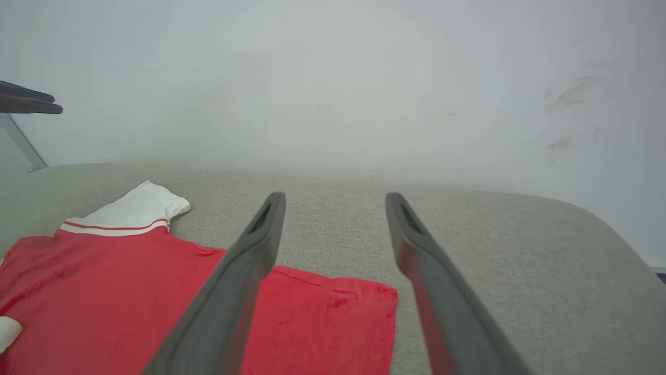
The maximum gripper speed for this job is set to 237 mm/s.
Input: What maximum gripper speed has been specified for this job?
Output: The specified maximum gripper speed is 237 mm/s.
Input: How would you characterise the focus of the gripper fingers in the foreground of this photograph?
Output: Somewhat soft and blurred
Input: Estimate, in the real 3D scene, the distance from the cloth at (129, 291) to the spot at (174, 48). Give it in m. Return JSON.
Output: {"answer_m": 0.476}
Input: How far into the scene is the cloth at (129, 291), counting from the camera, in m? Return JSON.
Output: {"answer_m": 0.253}
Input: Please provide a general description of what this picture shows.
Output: Two dark gripper fingers extend over a grey surface on which a red cloth and a white cloth with a red stripe lie, with a pale wall behind.
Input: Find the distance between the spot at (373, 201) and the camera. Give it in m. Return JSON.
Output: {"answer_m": 0.368}
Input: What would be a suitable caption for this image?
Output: Gripper above red and white cloths
